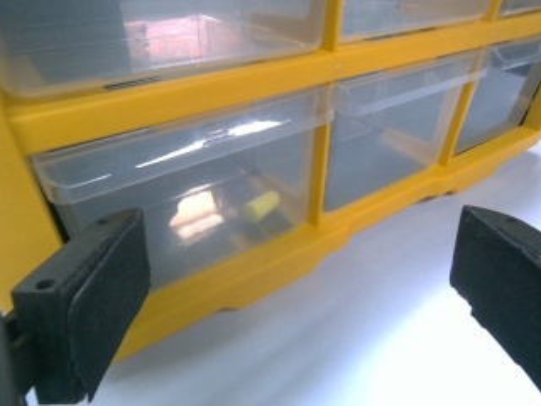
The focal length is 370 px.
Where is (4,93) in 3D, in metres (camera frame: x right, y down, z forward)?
(-0.072, -0.029, 0.097)

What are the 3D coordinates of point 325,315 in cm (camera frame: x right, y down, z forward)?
(2.8, 5.8, 18.9)

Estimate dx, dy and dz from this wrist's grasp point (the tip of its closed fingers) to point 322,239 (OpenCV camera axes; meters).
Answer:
(0.021, 0.013, 0.089)

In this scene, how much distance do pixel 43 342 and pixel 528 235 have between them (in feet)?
0.325

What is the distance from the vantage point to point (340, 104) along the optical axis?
0.542 feet

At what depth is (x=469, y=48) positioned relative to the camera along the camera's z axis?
20.6 cm

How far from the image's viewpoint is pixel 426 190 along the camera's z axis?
254mm

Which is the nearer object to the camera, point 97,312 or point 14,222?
point 97,312

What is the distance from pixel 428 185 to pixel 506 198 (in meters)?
0.072

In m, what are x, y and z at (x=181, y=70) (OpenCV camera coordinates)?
(-0.030, -0.045, 0.124)

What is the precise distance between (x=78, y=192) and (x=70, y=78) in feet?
0.111

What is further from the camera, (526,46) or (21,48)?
(526,46)

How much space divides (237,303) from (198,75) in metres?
0.113

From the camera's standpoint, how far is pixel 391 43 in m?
0.172

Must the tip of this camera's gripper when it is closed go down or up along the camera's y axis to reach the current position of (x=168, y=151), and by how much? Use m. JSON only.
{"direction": "up", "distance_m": 0.026}

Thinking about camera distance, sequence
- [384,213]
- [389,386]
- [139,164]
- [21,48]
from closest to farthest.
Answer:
[21,48], [139,164], [389,386], [384,213]

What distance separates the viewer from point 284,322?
7.29 inches

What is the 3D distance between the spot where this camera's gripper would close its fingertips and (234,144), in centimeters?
4.6

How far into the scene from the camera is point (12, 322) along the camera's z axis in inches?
2.47

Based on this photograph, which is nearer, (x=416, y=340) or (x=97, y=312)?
(x=97, y=312)

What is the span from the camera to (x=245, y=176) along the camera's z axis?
16.6 cm

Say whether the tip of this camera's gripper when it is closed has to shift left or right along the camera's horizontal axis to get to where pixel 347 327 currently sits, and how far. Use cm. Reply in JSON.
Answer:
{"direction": "right", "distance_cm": 3.1}

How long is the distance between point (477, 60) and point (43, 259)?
235mm

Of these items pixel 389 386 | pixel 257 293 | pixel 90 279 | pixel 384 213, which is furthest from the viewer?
pixel 384 213

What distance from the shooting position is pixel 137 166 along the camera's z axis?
12.3cm

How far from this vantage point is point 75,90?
10.8cm
